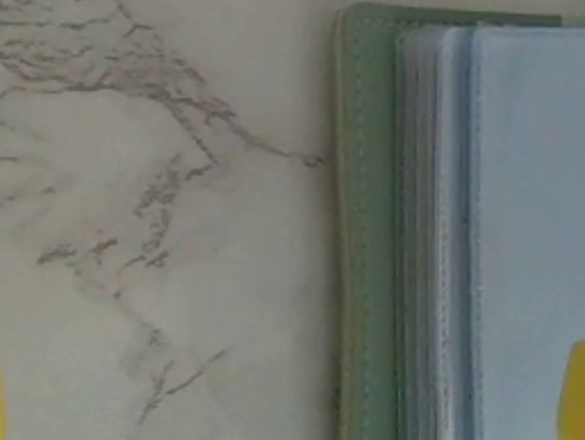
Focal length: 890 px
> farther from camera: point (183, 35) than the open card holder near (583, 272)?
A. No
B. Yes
A.
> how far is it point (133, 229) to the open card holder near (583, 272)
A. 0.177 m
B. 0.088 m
B.
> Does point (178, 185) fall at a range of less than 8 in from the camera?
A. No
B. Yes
B.
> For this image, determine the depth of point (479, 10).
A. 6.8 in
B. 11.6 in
A.
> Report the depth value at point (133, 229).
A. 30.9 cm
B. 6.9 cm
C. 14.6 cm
C.
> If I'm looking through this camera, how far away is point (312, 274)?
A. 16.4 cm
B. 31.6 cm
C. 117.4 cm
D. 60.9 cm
A.
